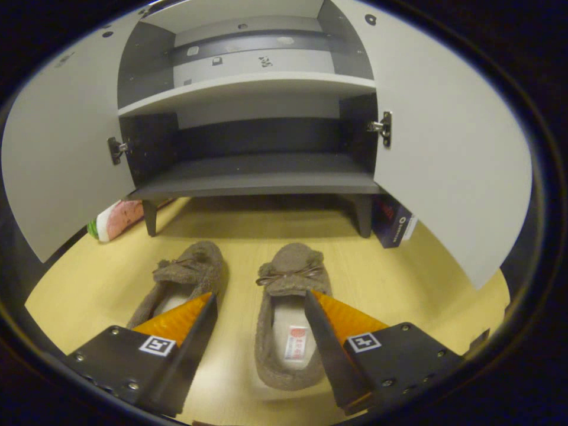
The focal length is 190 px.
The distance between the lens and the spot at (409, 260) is 0.284 m.
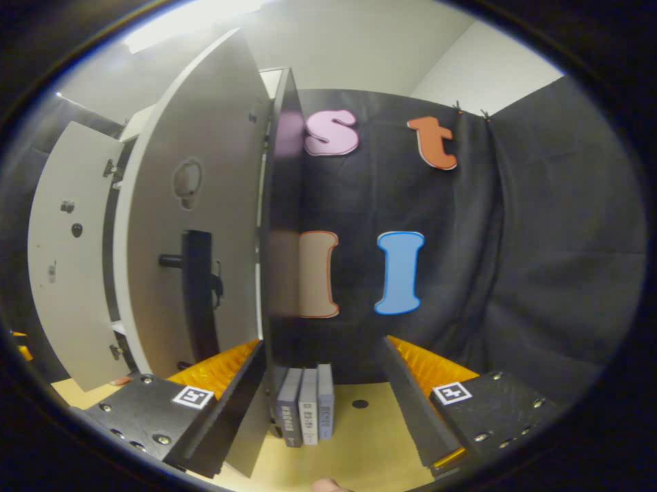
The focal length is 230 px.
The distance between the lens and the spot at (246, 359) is 0.110 m.
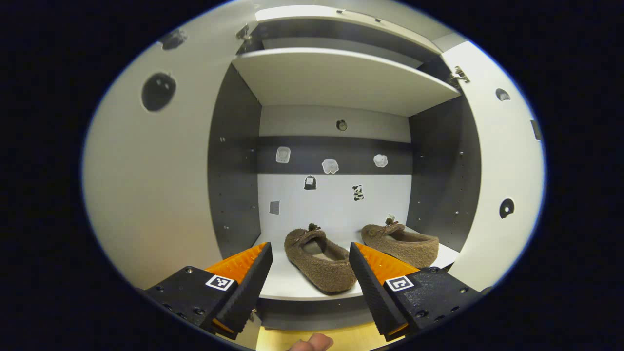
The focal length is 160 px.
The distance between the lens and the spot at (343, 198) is 0.430 m.
